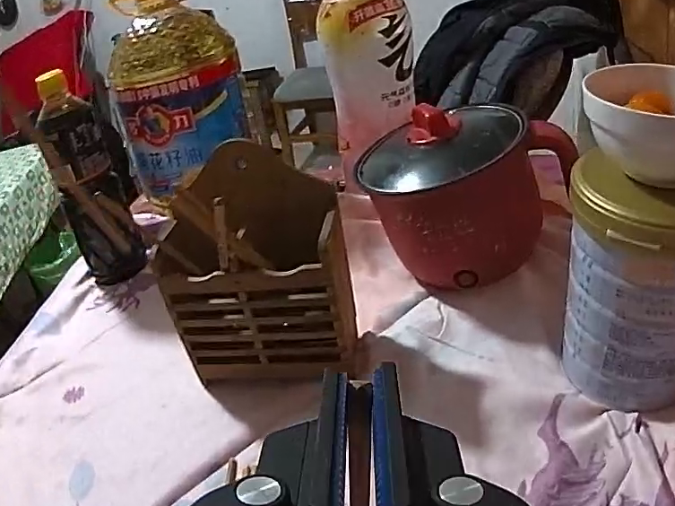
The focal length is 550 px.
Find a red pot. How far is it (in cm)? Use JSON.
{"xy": [454, 208], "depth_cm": 46.0}
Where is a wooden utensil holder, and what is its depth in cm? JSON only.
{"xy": [262, 289], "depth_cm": 41.8}
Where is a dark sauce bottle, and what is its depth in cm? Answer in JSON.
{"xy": [91, 190], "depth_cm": 58.6}
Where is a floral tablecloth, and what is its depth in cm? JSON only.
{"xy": [73, 414], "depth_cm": 45.8}
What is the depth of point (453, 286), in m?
0.515
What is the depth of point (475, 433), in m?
0.394
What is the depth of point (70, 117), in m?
0.545
